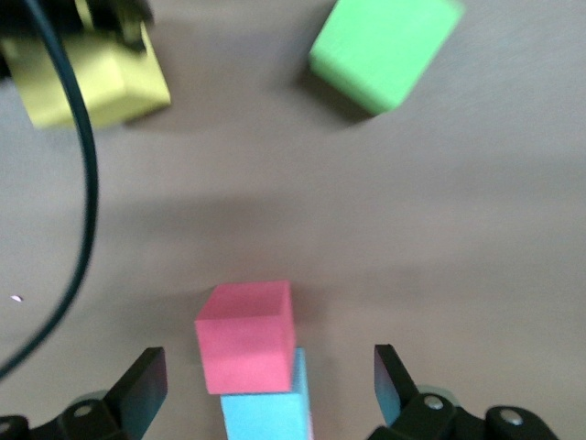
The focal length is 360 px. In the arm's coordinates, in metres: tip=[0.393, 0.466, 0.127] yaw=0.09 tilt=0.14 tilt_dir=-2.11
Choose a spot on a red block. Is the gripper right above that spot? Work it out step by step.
Red block: at (244, 330)
Going straight down, the gripper lands at: (293, 259)
Gap right in the picture ≈ -0.024 m
Gap up in the picture ≈ -0.020 m
Picture right, in the arm's axes = (cos(yaw), sin(yaw)) = (cos(0.09), sin(0.09)) = (0.996, 0.090)
Picture up, in the arm's axes = (-sin(yaw), cos(yaw)) = (-0.090, 0.996)
Move = gap right · picture right + gap up · picture up = -0.024 · (0.996, 0.090) + (-0.020) · (-0.090, 0.996) = (-0.022, -0.022) m
Goal = tip + move = (0.393, 0.466) + (-0.022, -0.022) = (0.371, 0.444) m
Length of the move = √((-0.022)² + (-0.022)²) = 0.031 m
Lined up (within 0.02 m)? 0.031 ≥ 0.02, so no
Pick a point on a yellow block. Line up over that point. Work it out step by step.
Yellow block: at (123, 86)
Going straight down, the gripper lands at: (293, 259)
Gap right in the picture ≈ -0.082 m
Gap up in the picture ≈ 0.124 m
Picture right, in the arm's axes = (cos(yaw), sin(yaw)) = (cos(0.09), sin(0.09)) = (0.996, 0.090)
Picture up, in the arm's axes = (-sin(yaw), cos(yaw)) = (-0.090, 0.996)
Move = gap right · picture right + gap up · picture up = -0.082 · (0.996, 0.090) + 0.124 · (-0.090, 0.996) = (-0.093, 0.116) m
Goal = tip + move = (0.393, 0.466) + (-0.093, 0.116) = (0.300, 0.582) m
Length of the move = √((-0.093)² + 0.116²) = 0.149 m
Lined up before moving (within 0.02 m)? 0.149 ≥ 0.02, so no
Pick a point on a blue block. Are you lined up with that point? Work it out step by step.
Blue block: at (267, 416)
Going straight down, the gripper lands at: (293, 259)
Gap right in the picture ≈ -0.013 m
Gap up in the picture ≈ -0.087 m
Picture right, in the arm's axes = (cos(yaw), sin(yaw)) = (cos(0.09), sin(0.09)) = (0.996, 0.090)
Picture up, in the arm's axes = (-sin(yaw), cos(yaw)) = (-0.090, 0.996)
Move = gap right · picture right + gap up · picture up = -0.013 · (0.996, 0.090) + (-0.087) · (-0.090, 0.996) = (-0.005, -0.088) m
Goal = tip + move = (0.393, 0.466) + (-0.005, -0.088) = (0.388, 0.378) m
Length of the move = √((-0.005)² + (-0.088)²) = 0.088 m
Lined up (within 0.02 m)? 0.088 ≥ 0.02, so no
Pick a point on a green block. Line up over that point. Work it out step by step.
Green block: at (375, 46)
Going straight down, the gripper lands at: (293, 259)
Gap right in the picture ≈ 0.052 m
Gap up in the picture ≈ 0.144 m
Picture right, in the arm's axes = (cos(yaw), sin(yaw)) = (cos(0.09), sin(0.09)) = (0.996, 0.090)
Picture up, in the arm's axes = (-sin(yaw), cos(yaw)) = (-0.090, 0.996)
Move = gap right · picture right + gap up · picture up = 0.052 · (0.996, 0.090) + 0.144 · (-0.090, 0.996) = (0.039, 0.148) m
Goal = tip + move = (0.393, 0.466) + (0.039, 0.148) = (0.432, 0.614) m
Length of the move = √(0.039² + 0.148²) = 0.153 m
Lined up before moving (within 0.02 m)? 0.153 ≥ 0.02, so no
